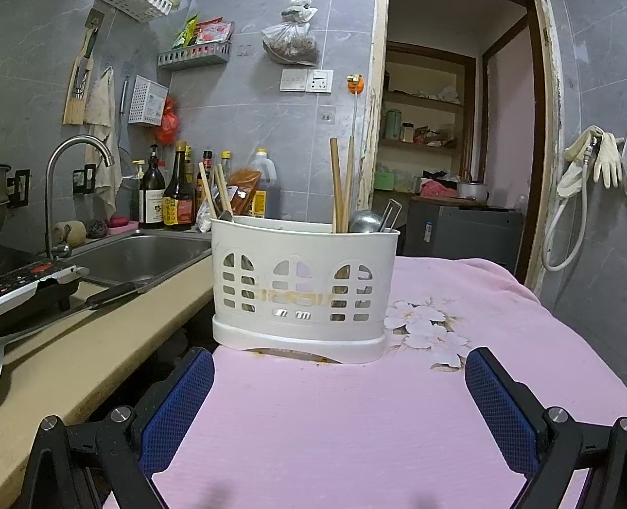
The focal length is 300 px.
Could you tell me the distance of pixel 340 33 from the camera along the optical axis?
82.0 cm

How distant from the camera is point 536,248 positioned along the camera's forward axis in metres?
0.915

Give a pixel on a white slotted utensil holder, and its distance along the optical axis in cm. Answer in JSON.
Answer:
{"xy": [304, 295], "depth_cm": 26.7}

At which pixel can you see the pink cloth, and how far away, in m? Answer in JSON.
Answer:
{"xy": [335, 448], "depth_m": 0.170}

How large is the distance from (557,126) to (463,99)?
1329 millimetres

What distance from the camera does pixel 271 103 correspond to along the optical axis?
0.908 m

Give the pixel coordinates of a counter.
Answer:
(58, 365)

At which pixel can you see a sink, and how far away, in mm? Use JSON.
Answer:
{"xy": [141, 258], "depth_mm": 758}

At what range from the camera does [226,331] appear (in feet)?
0.964

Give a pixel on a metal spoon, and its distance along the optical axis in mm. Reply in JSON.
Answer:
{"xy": [367, 222], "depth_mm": 307}

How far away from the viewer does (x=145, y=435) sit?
2.35 inches

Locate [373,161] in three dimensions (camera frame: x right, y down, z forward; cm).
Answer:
(19.4, -30.6, 93.7)

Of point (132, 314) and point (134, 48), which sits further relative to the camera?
point (134, 48)

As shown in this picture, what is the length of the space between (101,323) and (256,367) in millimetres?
205

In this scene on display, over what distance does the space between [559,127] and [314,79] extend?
93.6 cm

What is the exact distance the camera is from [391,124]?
2.062m

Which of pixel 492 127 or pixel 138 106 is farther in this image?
pixel 492 127

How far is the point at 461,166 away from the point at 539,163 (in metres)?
1.153

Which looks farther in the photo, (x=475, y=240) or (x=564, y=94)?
(x=475, y=240)

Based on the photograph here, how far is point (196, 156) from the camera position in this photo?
982 millimetres

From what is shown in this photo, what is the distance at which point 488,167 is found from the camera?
1.744 meters

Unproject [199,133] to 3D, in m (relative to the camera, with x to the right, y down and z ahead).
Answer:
(-0.417, -0.436, 0.963)
